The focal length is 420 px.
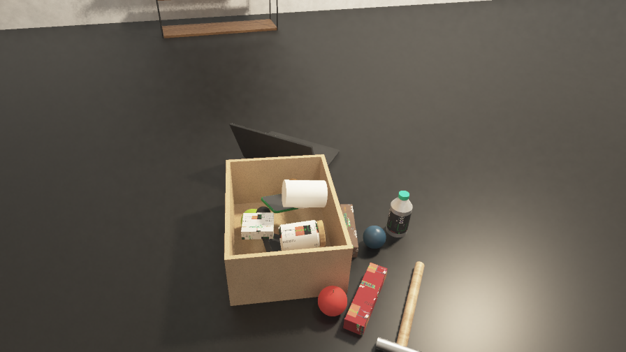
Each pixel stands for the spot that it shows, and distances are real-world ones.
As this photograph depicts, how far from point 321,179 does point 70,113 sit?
1.190 meters

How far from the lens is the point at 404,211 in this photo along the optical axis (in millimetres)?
1218

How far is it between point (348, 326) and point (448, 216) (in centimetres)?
54.5

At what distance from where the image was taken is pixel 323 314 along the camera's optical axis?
105.3cm

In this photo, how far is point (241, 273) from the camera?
997 mm

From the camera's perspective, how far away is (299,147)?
1357mm

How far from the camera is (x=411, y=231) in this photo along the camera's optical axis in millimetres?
1301

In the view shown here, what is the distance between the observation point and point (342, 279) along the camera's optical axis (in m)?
1.068

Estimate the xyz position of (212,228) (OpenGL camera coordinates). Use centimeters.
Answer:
(-30.5, -15.9, -128.0)

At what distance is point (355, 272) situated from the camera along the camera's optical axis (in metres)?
1.165

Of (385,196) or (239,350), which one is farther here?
(385,196)

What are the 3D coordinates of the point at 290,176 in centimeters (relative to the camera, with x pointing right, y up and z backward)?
(-7.2, -0.1, -133.6)

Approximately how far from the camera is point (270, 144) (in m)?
1.420

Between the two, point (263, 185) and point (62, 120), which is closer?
point (263, 185)

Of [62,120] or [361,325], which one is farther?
[62,120]

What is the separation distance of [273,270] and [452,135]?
1096 millimetres

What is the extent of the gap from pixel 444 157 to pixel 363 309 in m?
0.824
